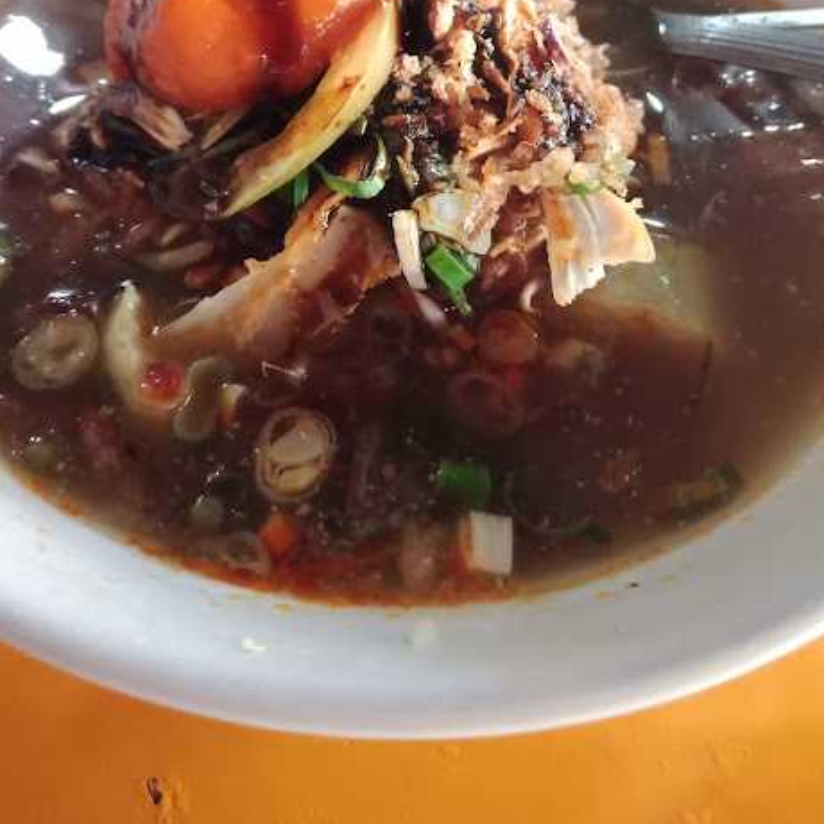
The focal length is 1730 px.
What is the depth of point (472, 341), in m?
0.335
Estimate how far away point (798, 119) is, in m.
0.371
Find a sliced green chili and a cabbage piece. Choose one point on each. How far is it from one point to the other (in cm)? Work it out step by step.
Sliced green chili: pixel (701, 493), depth ≈ 31.0 cm
Cabbage piece: pixel (291, 289), depth ≈ 32.8 cm
Offset across the image ≈ 8.3 cm
Depth offset = 32.8 - 31.0 = 1.8 cm
Distance = √(offset across the image² + depth offset²) = √(8.3² + 1.8²) = 8.5 cm
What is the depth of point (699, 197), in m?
0.359
